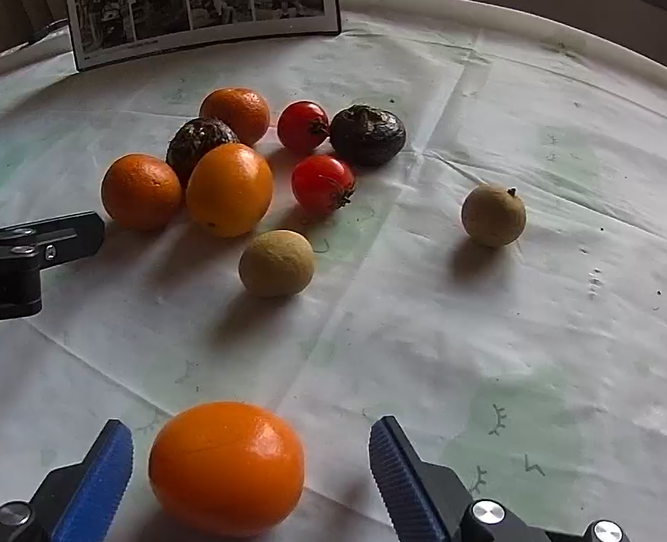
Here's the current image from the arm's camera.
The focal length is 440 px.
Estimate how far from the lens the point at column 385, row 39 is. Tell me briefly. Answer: The distance from the camera to the point at column 385, row 39 is 360 mm.
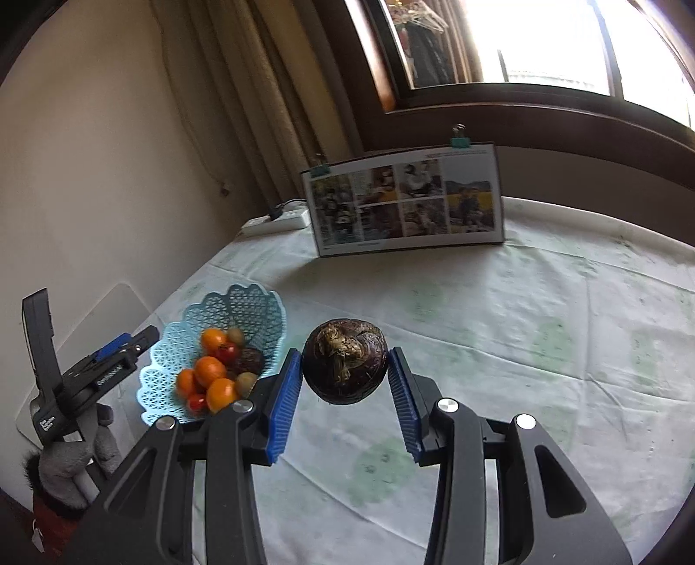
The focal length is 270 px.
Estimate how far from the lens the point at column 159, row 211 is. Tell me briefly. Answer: The distance from the camera to the point at column 159, row 211 is 687 mm.
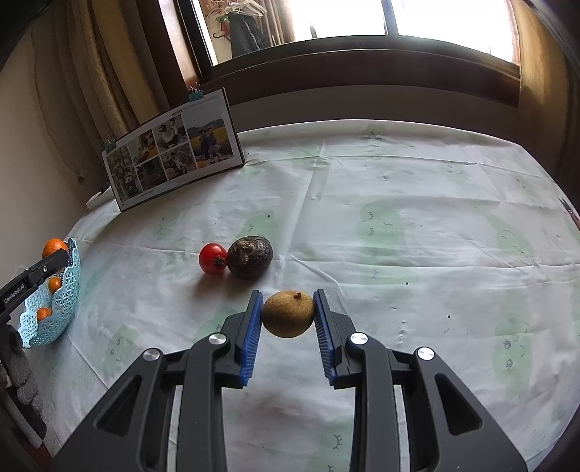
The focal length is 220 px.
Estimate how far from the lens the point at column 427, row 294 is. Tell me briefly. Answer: The distance from the camera to the point at column 427, row 294 is 136 mm.
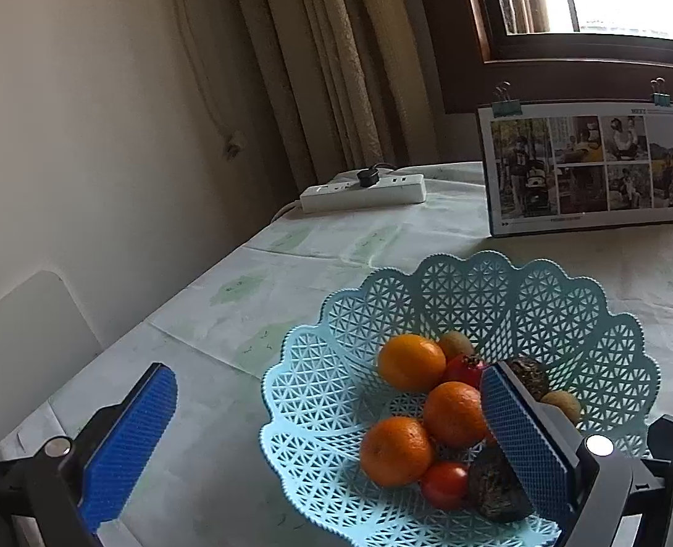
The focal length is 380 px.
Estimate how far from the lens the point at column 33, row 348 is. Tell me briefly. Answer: The distance from the camera to the point at column 33, row 348 is 497 mm.
